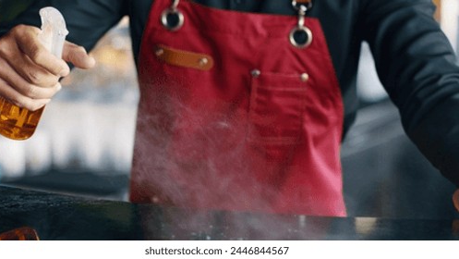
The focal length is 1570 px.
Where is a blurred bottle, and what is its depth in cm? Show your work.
Pixel: (10, 110)
Edge pixels: (7, 137), (59, 11)
Span in the image = √((59 - 7)² + (137 - 11)²) = 136 px
True span ≈ 20.7 cm
Distance = focal length × true span / span in the image = 1570 × 20.7 / 136 = 239.0 cm
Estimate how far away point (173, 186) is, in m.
2.877
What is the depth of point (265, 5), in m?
2.721
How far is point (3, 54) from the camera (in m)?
2.453
